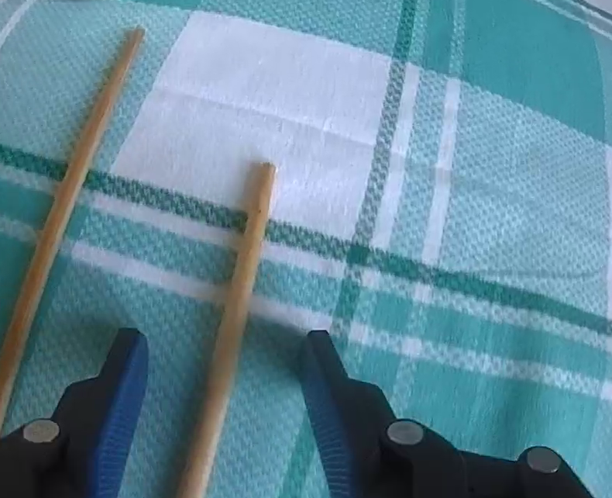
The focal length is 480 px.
- Quick one: the sixth located at [53, 220] nearer the lens than the desk located at [501, 112]? Answer yes or no.
- Yes.
- Quick one: pixel [548, 311] nearer the lens than pixel [30, 392]? Answer yes or no.
- No.
- Quick one: pixel [399, 106] nearer the lens than pixel [383, 426]? Answer yes or no.
- No.
- Quick one: pixel [483, 32] nearer the lens than pixel [431, 246]? Answer yes or no.
- No.
- What's the depth of pixel [611, 285] in this frame in cm?
- Depth: 15.0 cm.
- How far do you reckon the desk located at [501, 112] is from the sixth located at [53, 220] in cm?
- Roughly 15.8 cm in a straight line.
- How long would a straight line from pixel [399, 106] to pixel [548, 311] be in cm?
- About 8.5 cm apart.
